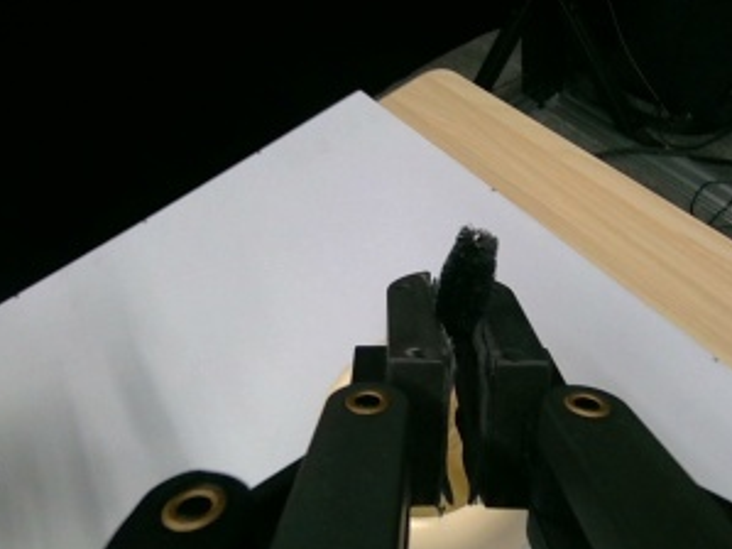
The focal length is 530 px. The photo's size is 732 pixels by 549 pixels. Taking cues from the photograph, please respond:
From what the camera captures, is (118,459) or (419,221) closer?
(118,459)

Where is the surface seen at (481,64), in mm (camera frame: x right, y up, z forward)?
(289, 524, 1320)

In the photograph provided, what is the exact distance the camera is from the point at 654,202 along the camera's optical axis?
1.334 feet

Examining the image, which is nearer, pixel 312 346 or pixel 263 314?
pixel 312 346

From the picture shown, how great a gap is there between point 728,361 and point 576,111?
126.9cm

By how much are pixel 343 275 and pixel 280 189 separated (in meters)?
0.122

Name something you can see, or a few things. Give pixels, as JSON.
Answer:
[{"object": "thin black brush", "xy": [468, 290]}]

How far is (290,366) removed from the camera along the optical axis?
0.372 meters

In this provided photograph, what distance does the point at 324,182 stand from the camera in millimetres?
473

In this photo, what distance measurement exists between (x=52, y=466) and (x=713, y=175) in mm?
1380

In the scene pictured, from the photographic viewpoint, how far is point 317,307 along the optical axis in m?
0.396

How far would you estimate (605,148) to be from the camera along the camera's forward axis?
134.0 centimetres

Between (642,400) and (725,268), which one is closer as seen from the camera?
(642,400)

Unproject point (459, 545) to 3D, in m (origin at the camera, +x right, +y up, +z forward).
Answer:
(0.036, -0.106, 0.204)

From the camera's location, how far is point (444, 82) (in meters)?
0.556

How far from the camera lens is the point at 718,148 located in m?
1.250

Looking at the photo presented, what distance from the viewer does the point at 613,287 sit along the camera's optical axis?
347 mm

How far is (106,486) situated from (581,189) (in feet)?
1.356
